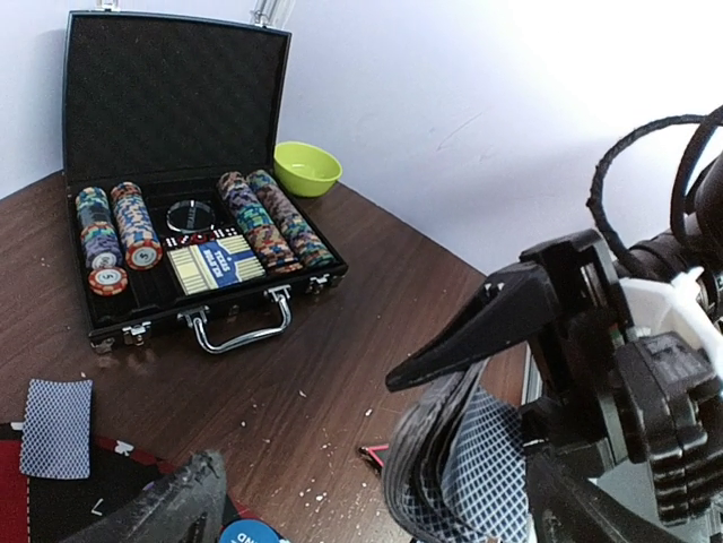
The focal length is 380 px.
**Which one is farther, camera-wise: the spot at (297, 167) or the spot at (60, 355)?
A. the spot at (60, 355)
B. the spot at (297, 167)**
B

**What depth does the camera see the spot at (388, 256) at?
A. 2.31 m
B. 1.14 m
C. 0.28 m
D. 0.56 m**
D

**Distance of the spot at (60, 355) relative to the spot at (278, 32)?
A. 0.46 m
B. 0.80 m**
A

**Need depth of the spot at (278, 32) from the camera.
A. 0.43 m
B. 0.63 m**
A

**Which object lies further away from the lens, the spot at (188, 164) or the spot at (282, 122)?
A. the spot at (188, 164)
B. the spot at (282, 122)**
B

